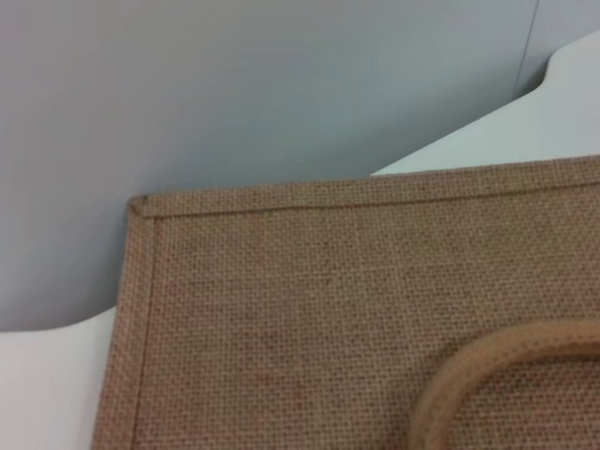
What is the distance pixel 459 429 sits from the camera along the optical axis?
0.190 metres

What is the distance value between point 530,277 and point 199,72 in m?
0.152

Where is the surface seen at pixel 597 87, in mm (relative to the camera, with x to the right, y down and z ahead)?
(157, -73, 299)

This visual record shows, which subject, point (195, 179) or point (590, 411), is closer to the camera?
point (590, 411)

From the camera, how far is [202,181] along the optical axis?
0.260m

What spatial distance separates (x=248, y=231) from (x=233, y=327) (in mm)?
45

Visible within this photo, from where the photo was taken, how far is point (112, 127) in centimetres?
22.2

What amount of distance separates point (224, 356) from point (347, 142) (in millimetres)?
129

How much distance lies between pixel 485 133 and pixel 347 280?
0.380 feet

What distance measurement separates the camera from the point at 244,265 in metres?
0.231

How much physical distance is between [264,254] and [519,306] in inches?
3.95

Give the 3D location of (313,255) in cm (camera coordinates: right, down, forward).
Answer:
(0.8, 1.1, 23.3)

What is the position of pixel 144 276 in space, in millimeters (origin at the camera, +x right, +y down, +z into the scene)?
(-60, 19, 230)

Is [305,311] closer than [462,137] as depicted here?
Yes

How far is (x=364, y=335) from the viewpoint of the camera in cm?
21.1

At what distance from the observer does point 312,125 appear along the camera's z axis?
0.269 metres

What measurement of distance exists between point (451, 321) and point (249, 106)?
0.397 feet

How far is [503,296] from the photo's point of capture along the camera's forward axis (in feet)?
0.721

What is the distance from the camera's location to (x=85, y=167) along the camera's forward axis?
0.745ft

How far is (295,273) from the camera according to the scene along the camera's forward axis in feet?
0.749
